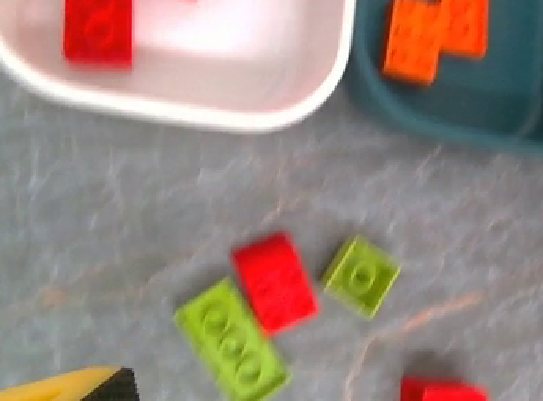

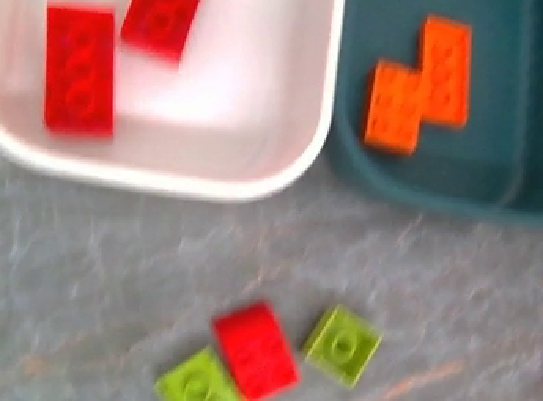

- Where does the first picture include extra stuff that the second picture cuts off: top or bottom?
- bottom
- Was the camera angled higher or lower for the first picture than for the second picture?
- lower
